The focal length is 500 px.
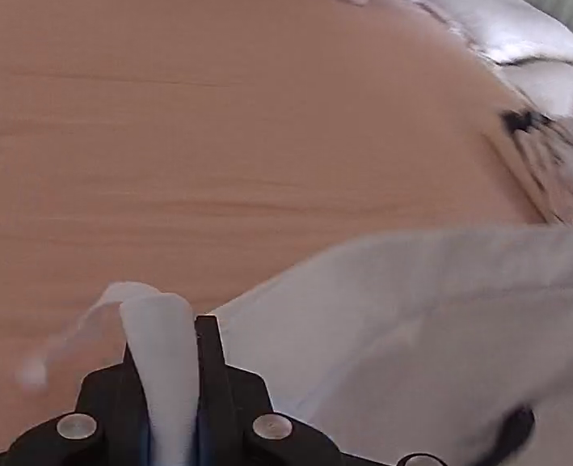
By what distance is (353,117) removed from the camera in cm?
41.4

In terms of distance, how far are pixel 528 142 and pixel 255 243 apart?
13.28 inches

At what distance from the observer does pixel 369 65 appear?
0.51 metres

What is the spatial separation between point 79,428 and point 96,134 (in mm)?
241

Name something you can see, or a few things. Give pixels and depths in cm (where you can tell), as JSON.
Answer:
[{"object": "light blue garment", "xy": [421, 318]}, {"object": "pink bed sheet", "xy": [17, 132], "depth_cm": 25.5}]

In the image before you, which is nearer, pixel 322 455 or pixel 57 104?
pixel 322 455

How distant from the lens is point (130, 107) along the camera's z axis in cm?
30.9

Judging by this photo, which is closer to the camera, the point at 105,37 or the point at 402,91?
the point at 105,37

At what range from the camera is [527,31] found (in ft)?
2.62

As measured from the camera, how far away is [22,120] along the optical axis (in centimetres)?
26.3

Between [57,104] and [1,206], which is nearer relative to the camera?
[1,206]

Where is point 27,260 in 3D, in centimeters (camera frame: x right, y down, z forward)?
(-11.9, 1.5, 20.9)

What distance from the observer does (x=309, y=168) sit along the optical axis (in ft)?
1.12

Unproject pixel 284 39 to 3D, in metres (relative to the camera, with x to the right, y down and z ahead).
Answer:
(0.004, -0.191, 0.471)

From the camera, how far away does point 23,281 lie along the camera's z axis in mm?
201

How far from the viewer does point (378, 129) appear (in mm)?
417

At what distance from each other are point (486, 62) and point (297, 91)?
47.2 cm

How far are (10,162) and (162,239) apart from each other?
0.314ft
